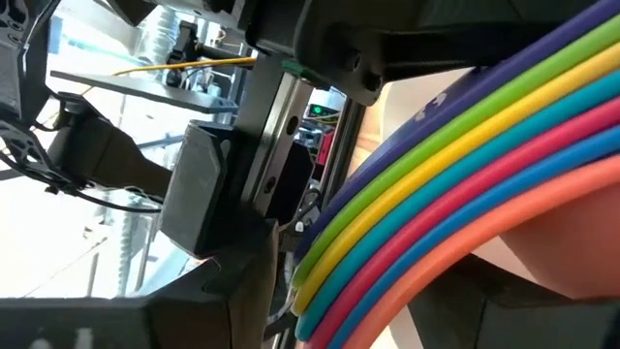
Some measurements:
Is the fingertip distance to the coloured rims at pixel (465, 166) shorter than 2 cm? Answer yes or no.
No.
